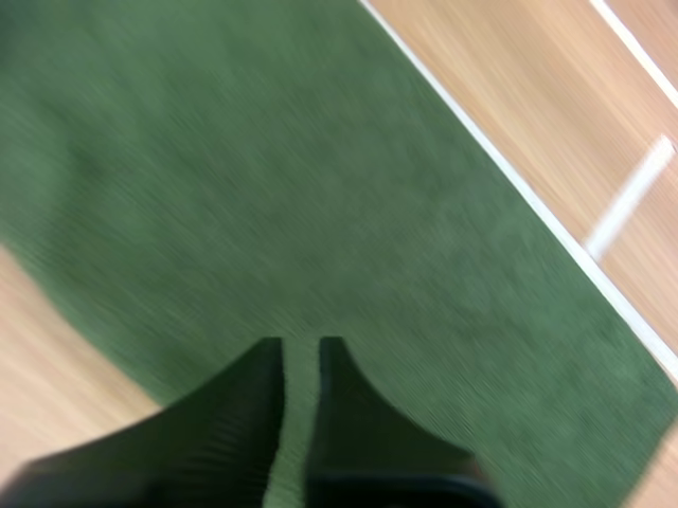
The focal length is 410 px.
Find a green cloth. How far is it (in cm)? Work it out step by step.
Position in the image: (318, 191)
Edges: (150, 394), (457, 119)
Apparent size = √((457 - 150)² + (394 - 119)²) = 412 px
True size ≈ 21.0 cm
Depth = focal length × true size / apparent size = 410 × 21.0 / 412 = 20.9 cm
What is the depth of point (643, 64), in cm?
29.5
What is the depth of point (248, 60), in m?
0.212
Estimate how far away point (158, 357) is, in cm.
17.1
